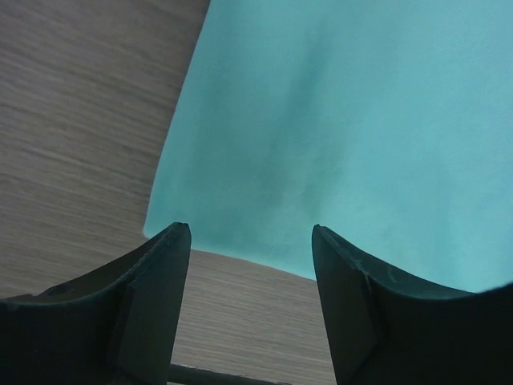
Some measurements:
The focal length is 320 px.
Horizontally, the green cloth at (353, 116) is offset from the gripper to the right.
Counting only the direction the gripper points, the green cloth at (353, 116) is ahead of the jaw tips by 6 cm.
